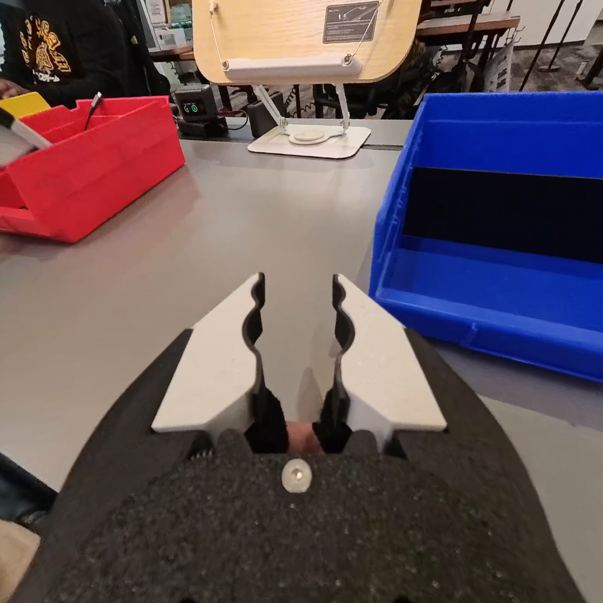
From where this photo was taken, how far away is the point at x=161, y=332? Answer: Approximately 23.1 centimetres.
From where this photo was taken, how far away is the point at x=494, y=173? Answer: The point at x=494, y=173 sits about 21.4 centimetres away.
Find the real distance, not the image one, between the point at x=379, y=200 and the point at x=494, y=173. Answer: Approximately 15.0 centimetres.
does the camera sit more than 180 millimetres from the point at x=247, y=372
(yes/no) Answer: No.
